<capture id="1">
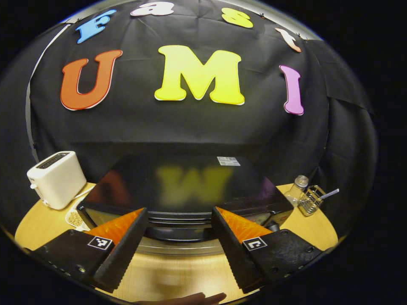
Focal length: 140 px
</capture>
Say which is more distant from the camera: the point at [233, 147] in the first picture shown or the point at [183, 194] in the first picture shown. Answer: In terms of distance to the camera, between the point at [233, 147] in the first picture shown and the point at [183, 194] in the first picture shown the larger belongs to the point at [233, 147] in the first picture shown.
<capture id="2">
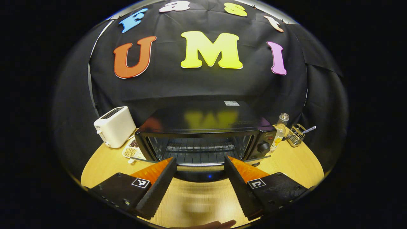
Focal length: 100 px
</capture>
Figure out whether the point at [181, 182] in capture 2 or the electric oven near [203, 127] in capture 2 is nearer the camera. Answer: Of the point at [181, 182] in capture 2 and the electric oven near [203, 127] in capture 2, the one nearer the lens is the electric oven near [203, 127] in capture 2.
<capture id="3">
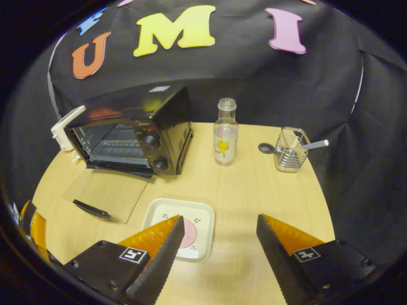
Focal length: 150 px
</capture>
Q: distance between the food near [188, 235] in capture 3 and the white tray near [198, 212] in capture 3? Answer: The distance from the food near [188, 235] in capture 3 to the white tray near [198, 212] in capture 3 is 6.3cm.
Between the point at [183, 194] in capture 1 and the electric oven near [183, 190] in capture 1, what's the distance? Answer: The actual distance between the point at [183, 194] in capture 1 and the electric oven near [183, 190] in capture 1 is close to 1.0cm.
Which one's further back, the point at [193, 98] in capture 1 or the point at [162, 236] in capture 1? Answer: Depth comparison of the point at [193, 98] in capture 1 and the point at [162, 236] in capture 1: the farther is the point at [193, 98] in capture 1.
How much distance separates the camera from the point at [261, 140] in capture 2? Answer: The distance from the camera to the point at [261, 140] in capture 2 comes out to 19.0cm.
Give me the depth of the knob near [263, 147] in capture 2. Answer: The estimated depth of the knob near [263, 147] in capture 2 from the camera is 19.4cm.
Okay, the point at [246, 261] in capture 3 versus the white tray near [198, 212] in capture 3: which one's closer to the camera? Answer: Of the white tray near [198, 212] in capture 3 and the point at [246, 261] in capture 3, the one nearer the lens is the point at [246, 261] in capture 3.
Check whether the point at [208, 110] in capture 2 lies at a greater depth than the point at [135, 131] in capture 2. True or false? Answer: False.
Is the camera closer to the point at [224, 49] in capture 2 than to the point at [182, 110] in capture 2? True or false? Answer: False.
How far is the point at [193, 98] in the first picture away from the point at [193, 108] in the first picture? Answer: The point at [193, 98] in the first picture and the point at [193, 108] in the first picture sit about 4.1cm from each other.
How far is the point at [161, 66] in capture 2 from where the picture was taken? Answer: The camera is separated from the point at [161, 66] in capture 2 by 43.2cm.
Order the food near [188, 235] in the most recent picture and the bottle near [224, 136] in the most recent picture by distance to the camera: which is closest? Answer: Of the two, the food near [188, 235] in the most recent picture and the bottle near [224, 136] in the most recent picture, the one nearest the camera is the food.
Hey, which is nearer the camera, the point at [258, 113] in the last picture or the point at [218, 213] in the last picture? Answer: Of the point at [258, 113] in the last picture and the point at [218, 213] in the last picture, the camera is closer to the point at [218, 213] in the last picture.
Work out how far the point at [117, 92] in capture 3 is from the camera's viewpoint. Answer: The distance from the camera to the point at [117, 92] in capture 3 comes out to 54.4cm.
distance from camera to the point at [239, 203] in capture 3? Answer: The camera sees the point at [239, 203] in capture 3 at a depth of 31.1cm.
